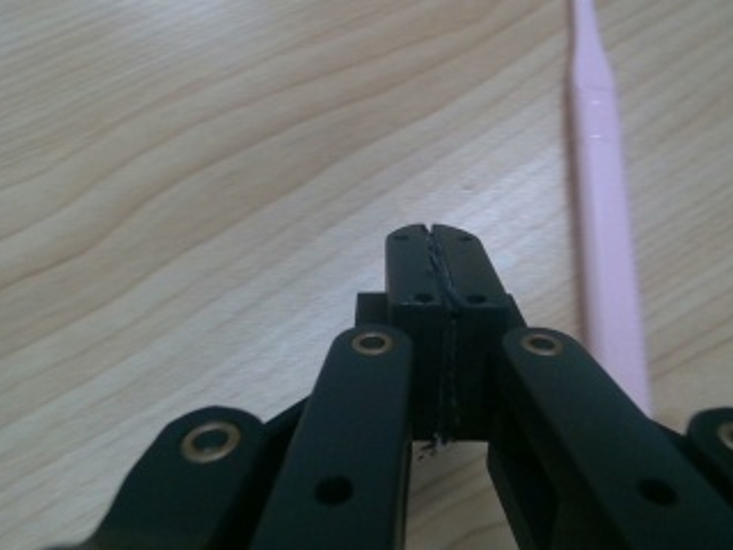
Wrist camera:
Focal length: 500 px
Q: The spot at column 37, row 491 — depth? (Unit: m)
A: Approximately 0.108 meters
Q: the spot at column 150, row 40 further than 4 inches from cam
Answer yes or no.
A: Yes
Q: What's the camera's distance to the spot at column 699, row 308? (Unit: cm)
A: Approximately 12.2 centimeters
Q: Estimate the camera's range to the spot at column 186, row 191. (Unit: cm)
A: Approximately 13.4 centimeters
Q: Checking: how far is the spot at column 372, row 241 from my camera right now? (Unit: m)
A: Approximately 0.129 meters
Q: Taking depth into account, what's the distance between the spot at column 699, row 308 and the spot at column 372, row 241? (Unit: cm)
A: Approximately 8.6 centimeters
